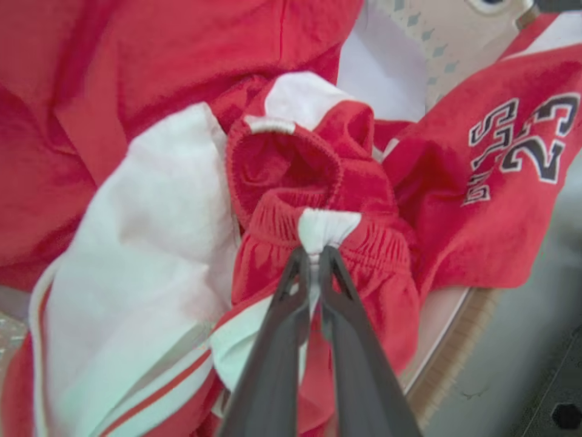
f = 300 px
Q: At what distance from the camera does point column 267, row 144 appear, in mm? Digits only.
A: 143
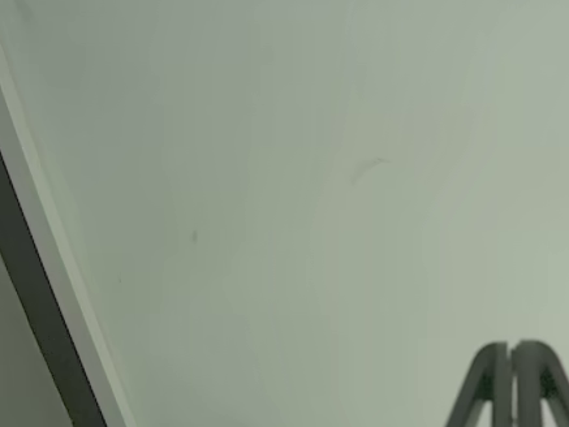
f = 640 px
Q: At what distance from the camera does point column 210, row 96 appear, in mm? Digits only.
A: 613
